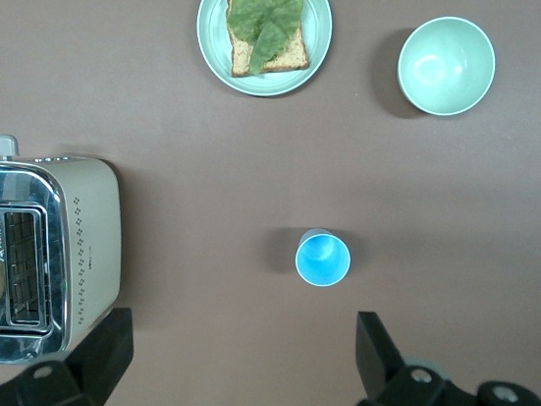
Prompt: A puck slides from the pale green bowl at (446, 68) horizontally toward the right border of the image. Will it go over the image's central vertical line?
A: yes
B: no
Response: B

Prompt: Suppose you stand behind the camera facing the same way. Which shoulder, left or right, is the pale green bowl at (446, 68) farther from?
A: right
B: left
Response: B

